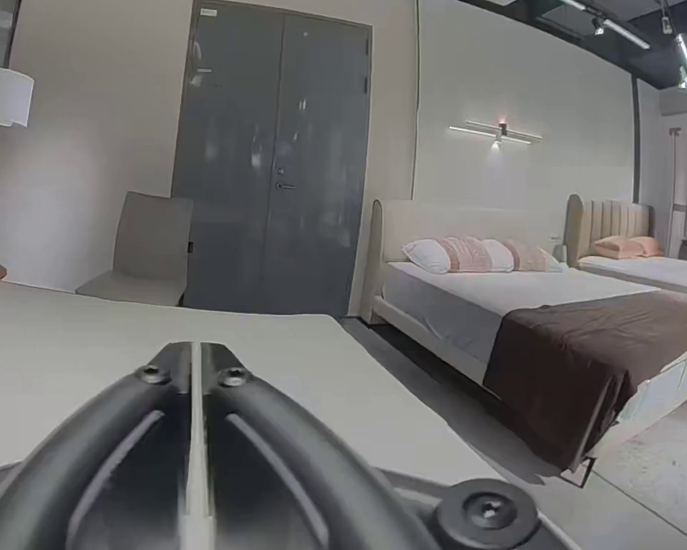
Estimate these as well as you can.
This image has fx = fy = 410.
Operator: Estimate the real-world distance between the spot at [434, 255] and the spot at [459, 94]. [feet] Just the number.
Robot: 4.9
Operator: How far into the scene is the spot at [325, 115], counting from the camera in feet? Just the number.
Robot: 9.6
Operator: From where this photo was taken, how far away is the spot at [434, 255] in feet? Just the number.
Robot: 9.4
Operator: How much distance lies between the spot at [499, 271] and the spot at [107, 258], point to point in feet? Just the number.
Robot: 9.3
